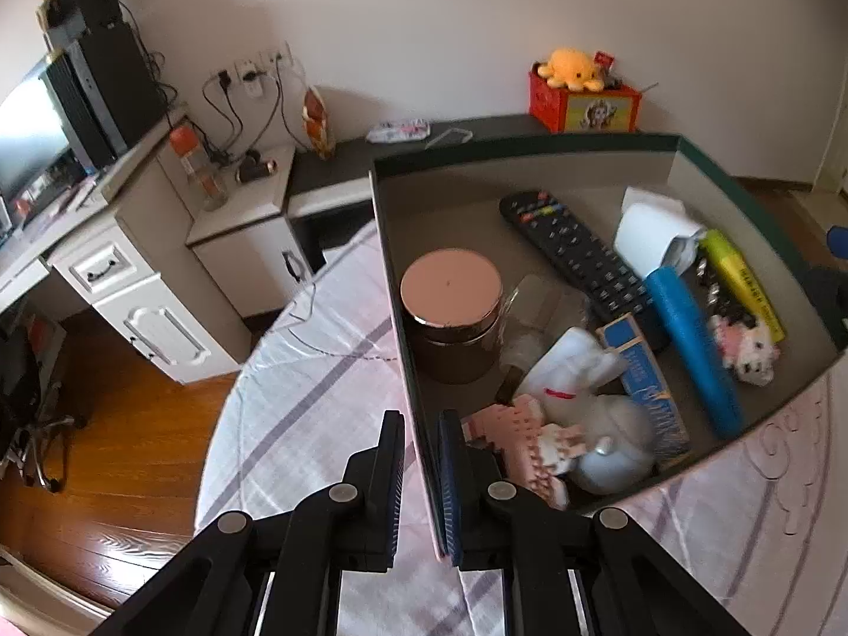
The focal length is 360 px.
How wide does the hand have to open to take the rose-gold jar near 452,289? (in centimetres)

3.9 cm

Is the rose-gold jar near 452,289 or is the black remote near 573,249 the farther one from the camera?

the black remote

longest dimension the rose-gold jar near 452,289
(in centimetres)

6.4 cm

